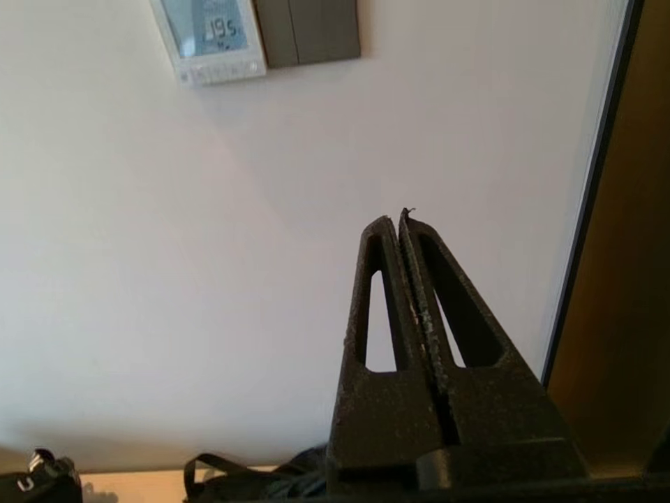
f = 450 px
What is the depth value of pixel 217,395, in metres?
Roughly 0.745 metres
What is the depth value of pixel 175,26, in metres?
Roughly 0.405 metres
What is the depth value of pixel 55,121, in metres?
Roughly 0.477 metres
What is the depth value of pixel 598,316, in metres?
Roughly 0.624 metres
